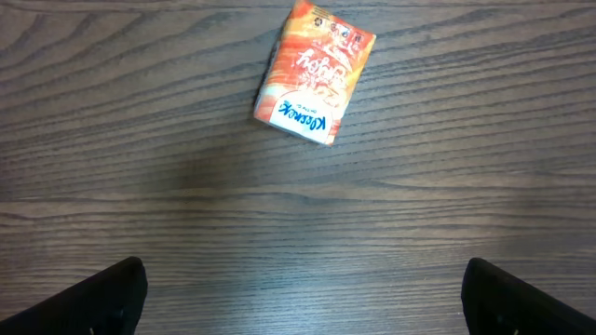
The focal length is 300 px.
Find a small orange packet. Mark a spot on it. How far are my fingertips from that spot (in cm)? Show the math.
Where the fingertips would meet: pixel (295, 275), depth ≈ 9.5 cm
Small orange packet: pixel (323, 46), depth ≈ 17.8 cm
Forward = object depth − fingertip depth = 17.8 − 9.5 = 8.3 cm
Right of the fingertips ≈ 1.6 cm
Down from the fingertips ≈ -10.5 cm
Straight-line distance = √(forward² + right² + down²) = √(8.3² + 1.6² + (-10.5)²) = 13.5 cm
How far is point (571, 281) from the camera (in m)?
0.25
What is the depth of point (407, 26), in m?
0.21
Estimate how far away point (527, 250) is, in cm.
24.5
